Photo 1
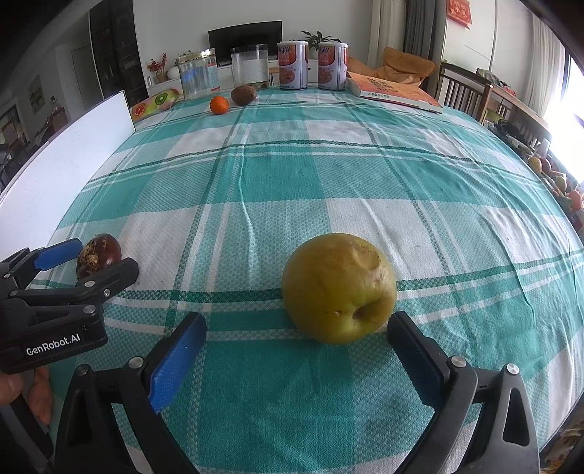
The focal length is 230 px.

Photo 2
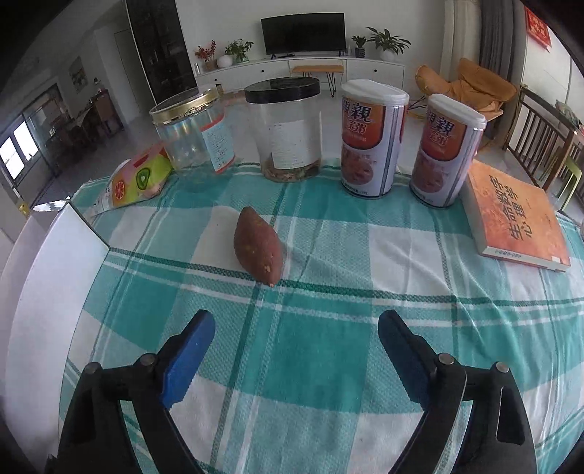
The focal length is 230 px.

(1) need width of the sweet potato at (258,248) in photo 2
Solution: Somewhere near 3.9 cm.
